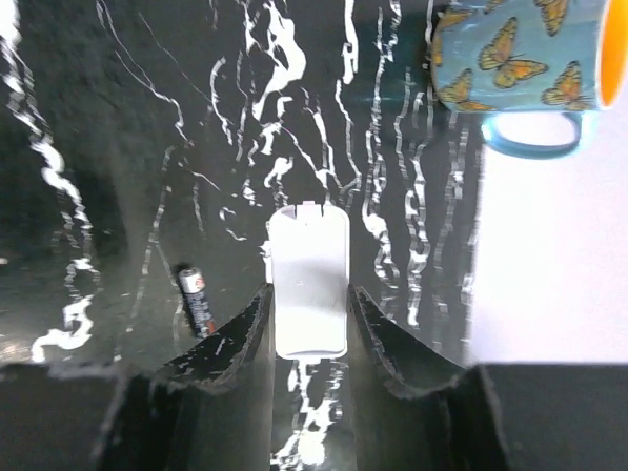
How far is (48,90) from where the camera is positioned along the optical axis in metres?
0.154

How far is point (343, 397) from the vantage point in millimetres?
329

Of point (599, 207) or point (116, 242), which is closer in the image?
point (116, 242)

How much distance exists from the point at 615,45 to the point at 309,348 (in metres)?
0.311

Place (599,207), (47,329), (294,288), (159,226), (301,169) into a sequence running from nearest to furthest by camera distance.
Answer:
1. (294,288)
2. (47,329)
3. (159,226)
4. (301,169)
5. (599,207)

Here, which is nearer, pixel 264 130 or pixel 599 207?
pixel 264 130

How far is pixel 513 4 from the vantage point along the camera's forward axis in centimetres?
27.3

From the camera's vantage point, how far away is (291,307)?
0.487 ft

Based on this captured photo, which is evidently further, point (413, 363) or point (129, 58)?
point (129, 58)

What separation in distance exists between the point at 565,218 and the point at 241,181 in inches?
14.86

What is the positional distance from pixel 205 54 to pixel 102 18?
0.148 feet

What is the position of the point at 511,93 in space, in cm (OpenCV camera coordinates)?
(14.0, -10.1, 29.0)

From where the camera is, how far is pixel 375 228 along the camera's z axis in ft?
1.027

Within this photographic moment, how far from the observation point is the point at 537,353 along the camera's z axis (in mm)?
496

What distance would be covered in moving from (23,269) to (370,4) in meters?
0.243

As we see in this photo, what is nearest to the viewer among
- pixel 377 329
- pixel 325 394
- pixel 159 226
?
pixel 377 329

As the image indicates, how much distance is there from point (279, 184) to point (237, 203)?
3.1 centimetres

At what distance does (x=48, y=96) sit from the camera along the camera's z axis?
155 millimetres

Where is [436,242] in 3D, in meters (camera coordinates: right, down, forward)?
(0.114, 0.006, 0.385)

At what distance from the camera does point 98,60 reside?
0.537ft

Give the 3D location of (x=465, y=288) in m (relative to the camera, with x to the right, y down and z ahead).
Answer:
(0.168, 0.059, 0.454)

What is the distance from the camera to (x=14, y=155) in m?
0.150

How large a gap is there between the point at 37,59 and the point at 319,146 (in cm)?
14.9
